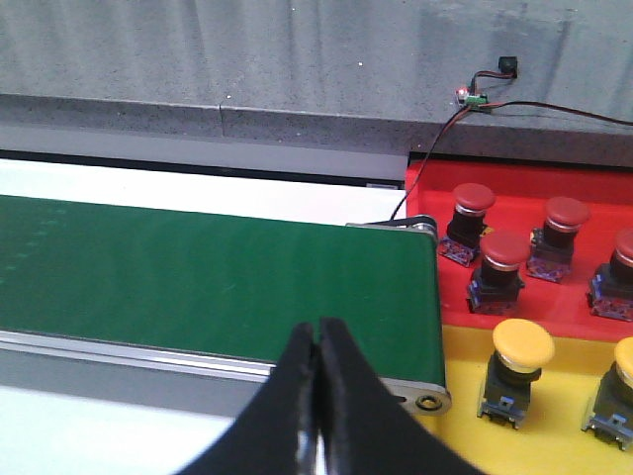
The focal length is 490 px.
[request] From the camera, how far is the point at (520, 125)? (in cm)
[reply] Approximately 52.1 cm.
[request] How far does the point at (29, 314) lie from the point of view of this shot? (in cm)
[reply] Looks like 34.3 cm.
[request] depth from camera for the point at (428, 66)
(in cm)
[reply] The depth is 65.7 cm.
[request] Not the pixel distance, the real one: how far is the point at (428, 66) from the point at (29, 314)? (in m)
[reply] Best guess: 0.547 m.
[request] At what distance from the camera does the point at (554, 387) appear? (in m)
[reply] Around 0.376 m.
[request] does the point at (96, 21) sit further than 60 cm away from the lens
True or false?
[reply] true
